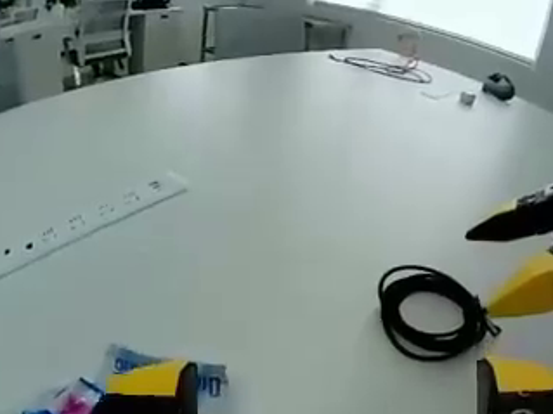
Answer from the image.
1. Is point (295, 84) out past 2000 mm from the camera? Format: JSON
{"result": false}
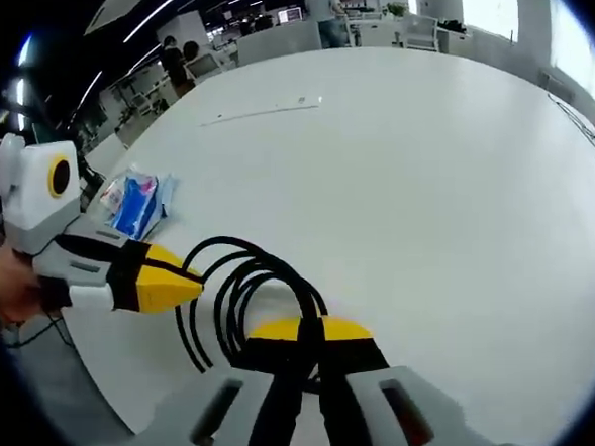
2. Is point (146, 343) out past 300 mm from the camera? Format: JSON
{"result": false}
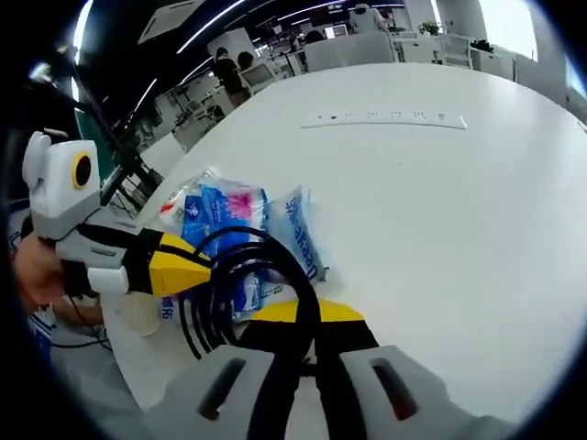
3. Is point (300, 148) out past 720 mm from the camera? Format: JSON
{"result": false}
